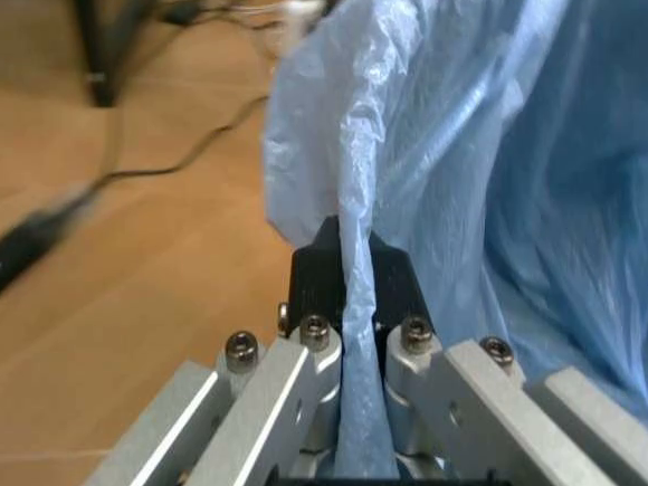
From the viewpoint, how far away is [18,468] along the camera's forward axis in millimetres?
401

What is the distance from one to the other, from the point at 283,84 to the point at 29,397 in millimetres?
512

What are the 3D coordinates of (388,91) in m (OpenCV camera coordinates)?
(0.018, -0.032, 0.102)

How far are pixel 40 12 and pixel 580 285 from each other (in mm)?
1536

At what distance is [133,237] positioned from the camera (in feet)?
2.06

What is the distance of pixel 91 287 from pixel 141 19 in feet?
2.70

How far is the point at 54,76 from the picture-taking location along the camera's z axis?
91.4 centimetres

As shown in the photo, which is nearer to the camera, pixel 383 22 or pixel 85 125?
pixel 383 22

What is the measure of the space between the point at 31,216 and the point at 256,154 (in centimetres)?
42.7

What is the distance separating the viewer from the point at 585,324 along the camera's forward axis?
16.9 cm

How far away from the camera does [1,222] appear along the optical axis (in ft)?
1.98

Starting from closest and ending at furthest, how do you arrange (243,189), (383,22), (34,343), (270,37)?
(383,22), (34,343), (243,189), (270,37)

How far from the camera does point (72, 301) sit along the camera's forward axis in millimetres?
534

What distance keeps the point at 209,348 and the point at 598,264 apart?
1.550ft

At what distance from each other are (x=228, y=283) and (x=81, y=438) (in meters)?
0.25

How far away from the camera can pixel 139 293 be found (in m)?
0.56

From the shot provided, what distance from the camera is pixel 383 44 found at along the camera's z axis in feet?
0.33

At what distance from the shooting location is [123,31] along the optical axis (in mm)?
967

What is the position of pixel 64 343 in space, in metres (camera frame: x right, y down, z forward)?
(-0.364, 0.106, 0.493)

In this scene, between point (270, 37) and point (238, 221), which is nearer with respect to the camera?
point (238, 221)

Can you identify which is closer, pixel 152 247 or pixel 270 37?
pixel 152 247

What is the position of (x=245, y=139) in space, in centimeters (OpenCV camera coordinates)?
(-18.8, -18.7, 85.9)

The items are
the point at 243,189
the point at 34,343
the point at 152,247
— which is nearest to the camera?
the point at 34,343
